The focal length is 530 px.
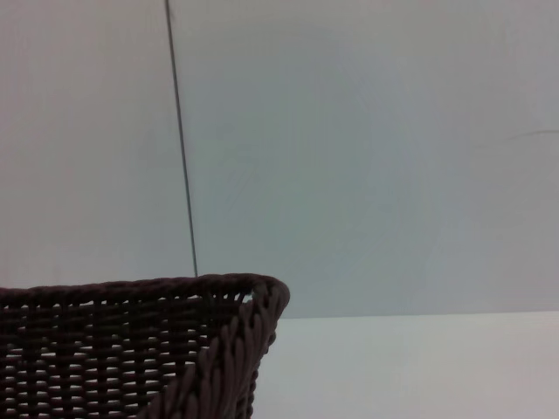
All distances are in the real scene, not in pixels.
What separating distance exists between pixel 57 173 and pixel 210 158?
6.67 inches

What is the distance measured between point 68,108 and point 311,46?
0.838 feet

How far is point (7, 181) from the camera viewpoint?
579 mm

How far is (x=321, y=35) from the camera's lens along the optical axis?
0.513m

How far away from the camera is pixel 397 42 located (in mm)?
510

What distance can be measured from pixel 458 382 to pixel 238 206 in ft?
0.882

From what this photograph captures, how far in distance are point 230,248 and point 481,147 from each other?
27.5 centimetres

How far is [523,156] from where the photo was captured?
50.6 cm

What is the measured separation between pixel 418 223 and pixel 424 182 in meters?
0.043

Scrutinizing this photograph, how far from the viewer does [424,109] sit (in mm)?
509

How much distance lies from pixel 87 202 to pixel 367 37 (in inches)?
13.34

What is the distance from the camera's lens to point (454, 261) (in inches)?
21.53

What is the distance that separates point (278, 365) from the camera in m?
0.505

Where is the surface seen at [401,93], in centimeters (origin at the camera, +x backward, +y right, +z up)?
(-51.1, 11.1, 11.3)

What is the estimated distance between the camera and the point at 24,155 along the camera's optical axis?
56.8cm

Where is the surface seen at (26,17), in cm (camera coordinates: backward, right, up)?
(-52.1, -25.3, 18.9)

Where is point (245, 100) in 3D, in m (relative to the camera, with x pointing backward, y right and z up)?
(-0.525, -0.039, 0.109)

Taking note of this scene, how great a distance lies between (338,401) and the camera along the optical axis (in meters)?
0.444
